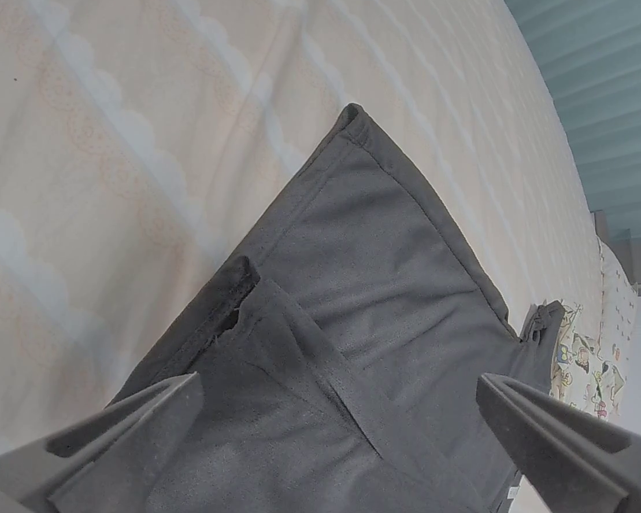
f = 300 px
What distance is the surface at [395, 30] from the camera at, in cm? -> 26.6 centimeters
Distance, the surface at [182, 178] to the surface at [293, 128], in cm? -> 8.0 centimeters
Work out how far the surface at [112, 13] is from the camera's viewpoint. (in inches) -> 4.7 inches
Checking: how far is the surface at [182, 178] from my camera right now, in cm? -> 14.3 centimeters
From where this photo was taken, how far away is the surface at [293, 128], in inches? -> 7.2 inches
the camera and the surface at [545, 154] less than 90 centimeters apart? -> yes
